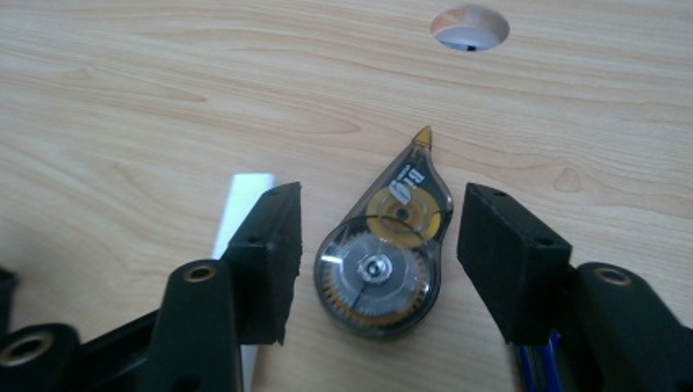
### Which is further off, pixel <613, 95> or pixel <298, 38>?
Pixel <298, 38>.

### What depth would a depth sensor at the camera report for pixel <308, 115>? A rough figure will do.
Depth: 8 inches.

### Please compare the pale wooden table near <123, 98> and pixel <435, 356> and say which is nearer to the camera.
Pixel <435, 356>, it seems.

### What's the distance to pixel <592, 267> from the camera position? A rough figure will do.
Pixel <592, 267> sits about 3 inches away.

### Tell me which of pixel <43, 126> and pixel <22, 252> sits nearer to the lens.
Closer: pixel <22, 252>

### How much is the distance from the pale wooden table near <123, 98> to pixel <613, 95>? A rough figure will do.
Somewhere around 11 inches.

